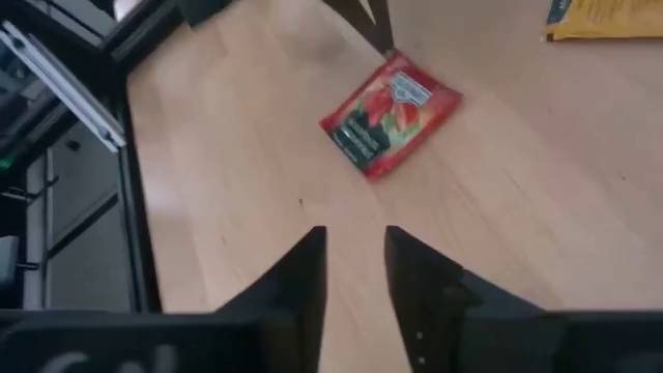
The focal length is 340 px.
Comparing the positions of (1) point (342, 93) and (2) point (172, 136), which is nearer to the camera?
(1) point (342, 93)

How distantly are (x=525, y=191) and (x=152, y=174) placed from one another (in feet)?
1.02

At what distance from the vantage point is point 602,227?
151 mm

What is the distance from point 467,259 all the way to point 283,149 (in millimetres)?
150

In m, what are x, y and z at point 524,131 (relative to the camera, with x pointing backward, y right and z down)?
(-0.180, 0.106, -0.030)

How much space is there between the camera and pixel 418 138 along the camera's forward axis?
0.21 meters

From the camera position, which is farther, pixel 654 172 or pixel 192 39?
pixel 192 39

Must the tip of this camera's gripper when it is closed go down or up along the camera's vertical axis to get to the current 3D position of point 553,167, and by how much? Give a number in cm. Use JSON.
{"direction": "up", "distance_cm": 2.8}

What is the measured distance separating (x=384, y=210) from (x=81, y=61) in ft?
1.29

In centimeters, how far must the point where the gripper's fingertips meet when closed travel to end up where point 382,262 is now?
8.9

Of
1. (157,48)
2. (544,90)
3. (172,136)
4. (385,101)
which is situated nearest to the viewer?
(544,90)

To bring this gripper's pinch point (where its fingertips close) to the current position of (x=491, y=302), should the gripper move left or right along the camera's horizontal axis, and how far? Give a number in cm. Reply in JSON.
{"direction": "right", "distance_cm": 1.9}

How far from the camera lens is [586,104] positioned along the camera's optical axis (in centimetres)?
17.0

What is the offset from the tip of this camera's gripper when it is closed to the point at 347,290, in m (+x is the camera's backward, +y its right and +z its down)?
(-0.087, 0.000, 0.042)

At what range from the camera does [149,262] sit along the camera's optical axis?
287 mm

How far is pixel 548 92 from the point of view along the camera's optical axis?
0.18m

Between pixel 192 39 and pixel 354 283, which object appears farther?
pixel 192 39

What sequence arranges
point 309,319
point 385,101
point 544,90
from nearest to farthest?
point 309,319
point 544,90
point 385,101

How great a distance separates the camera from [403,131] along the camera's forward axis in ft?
0.70

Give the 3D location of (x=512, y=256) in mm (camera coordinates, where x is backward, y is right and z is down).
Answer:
(-164, 90, 34)

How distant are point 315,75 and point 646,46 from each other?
0.20 meters

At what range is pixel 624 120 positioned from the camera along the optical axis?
0.16 m

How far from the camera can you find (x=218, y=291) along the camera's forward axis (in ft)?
0.79

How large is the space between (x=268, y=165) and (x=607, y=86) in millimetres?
211

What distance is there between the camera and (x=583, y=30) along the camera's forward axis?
0.18 meters

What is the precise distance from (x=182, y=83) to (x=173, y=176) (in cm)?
10.9

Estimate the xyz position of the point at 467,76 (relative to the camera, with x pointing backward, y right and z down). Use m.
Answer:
(-0.206, 0.086, -0.068)
